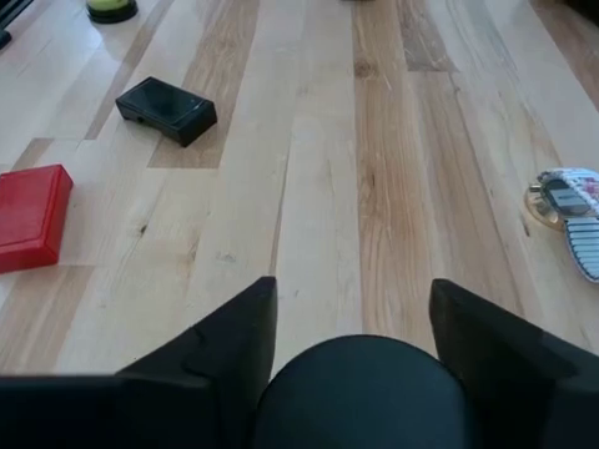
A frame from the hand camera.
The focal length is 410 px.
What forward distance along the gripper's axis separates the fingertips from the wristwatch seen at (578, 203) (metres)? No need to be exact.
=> 0.11 m.
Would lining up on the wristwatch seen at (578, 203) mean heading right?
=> Yep.
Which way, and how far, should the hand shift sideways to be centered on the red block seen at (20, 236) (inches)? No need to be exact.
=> Left 6 in.
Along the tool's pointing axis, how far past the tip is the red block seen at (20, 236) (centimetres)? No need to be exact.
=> 9 cm.
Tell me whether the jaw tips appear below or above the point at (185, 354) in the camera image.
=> Above.
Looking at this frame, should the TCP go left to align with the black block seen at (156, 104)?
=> Yep.
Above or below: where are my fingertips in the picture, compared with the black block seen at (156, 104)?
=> Below.
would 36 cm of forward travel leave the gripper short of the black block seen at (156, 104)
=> Nope.
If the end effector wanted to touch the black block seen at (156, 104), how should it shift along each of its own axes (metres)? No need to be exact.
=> Left 0.12 m; up 0.04 m; forward 0.19 m.
